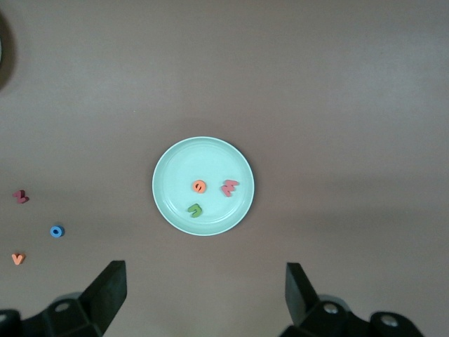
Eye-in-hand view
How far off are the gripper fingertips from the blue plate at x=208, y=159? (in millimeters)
379 millimeters
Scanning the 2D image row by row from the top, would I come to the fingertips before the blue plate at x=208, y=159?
no
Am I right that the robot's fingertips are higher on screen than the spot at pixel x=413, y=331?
yes
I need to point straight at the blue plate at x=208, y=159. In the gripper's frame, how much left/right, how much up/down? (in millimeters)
left by 21 millimeters, then up by 36 millimeters
